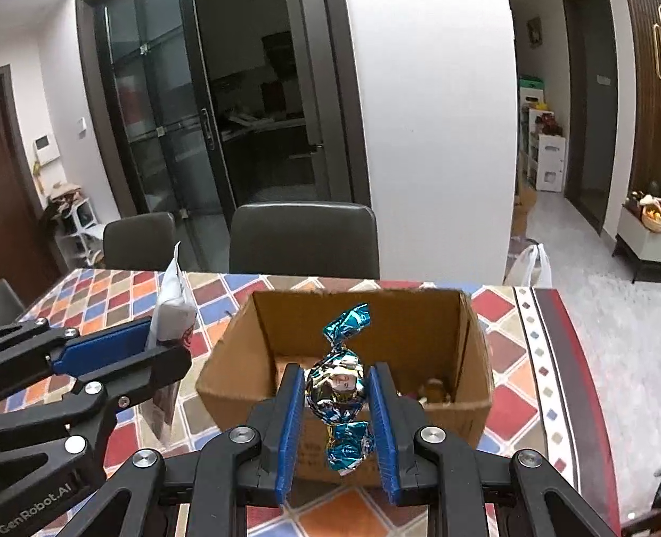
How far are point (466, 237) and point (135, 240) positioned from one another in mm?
1249

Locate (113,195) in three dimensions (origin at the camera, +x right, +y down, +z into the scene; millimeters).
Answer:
(-1358, -470, 1696)

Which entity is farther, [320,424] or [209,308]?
[209,308]

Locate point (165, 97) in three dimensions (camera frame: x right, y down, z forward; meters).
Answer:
(-0.868, -0.908, 1.404)

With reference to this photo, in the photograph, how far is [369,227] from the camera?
2.125 ft

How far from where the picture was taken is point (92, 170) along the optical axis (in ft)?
5.348

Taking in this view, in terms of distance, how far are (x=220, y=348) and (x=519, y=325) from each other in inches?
16.81

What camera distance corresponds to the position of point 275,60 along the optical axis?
2995 millimetres

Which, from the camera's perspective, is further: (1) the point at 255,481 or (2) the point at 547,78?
(2) the point at 547,78

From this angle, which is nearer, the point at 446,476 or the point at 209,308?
the point at 446,476

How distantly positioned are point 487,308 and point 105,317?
2.624 feet

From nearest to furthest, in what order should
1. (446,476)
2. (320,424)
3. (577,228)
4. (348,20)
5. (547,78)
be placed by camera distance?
(446,476) < (320,424) < (348,20) < (577,228) < (547,78)

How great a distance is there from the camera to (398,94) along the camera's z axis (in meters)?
1.070

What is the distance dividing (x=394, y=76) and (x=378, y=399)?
121.9cm

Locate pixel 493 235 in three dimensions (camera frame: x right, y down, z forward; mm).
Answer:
(687, -147, 1265)

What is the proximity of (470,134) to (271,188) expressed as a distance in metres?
2.698

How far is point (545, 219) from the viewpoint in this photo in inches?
90.10

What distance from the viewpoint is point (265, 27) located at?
275.4 centimetres

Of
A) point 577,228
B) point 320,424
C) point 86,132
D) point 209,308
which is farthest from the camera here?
point 577,228

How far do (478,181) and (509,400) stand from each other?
1.032 meters

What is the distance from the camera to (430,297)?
32.0 cm

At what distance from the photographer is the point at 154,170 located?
5.509ft

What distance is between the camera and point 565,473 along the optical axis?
0.234 m
